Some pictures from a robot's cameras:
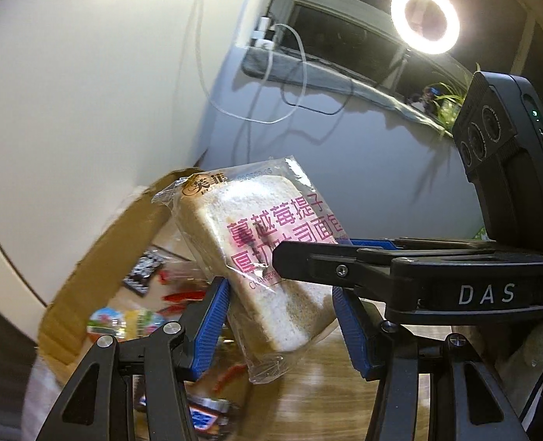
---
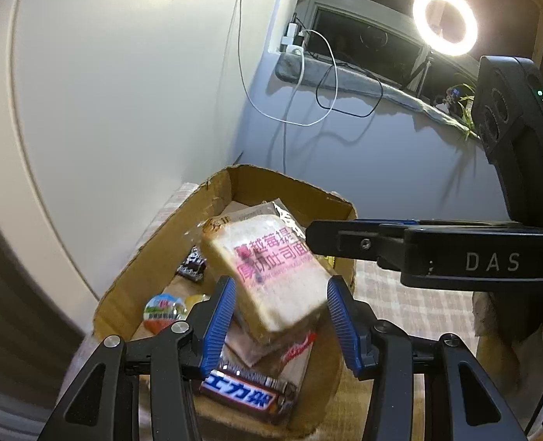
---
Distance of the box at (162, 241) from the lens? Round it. 20 centimeters, roughly.
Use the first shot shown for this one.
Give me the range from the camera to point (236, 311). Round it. Point (236, 311) sits about 12 centimeters away.
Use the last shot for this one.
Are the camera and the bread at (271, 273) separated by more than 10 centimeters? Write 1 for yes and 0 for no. 1
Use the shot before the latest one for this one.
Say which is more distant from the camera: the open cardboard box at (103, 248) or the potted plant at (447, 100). Probably the potted plant.
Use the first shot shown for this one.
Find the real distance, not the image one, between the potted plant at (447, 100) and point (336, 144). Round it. My estimate is 41 centimeters.
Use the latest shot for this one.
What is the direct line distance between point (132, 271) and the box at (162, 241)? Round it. Best guess: 4 centimeters.
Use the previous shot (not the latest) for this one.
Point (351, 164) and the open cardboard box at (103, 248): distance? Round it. Roughly 67 centimeters.
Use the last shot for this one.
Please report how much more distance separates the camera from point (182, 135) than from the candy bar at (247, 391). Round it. Estimated 16 centimeters.
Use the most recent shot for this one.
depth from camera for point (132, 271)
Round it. It's roughly 17 centimeters from the lens.
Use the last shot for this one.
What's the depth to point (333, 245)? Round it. Its depth is about 12 centimeters.
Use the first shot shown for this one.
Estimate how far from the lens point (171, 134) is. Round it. Roughly 39 centimeters from the viewpoint.
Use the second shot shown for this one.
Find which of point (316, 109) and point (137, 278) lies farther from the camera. Point (316, 109), I'd say.
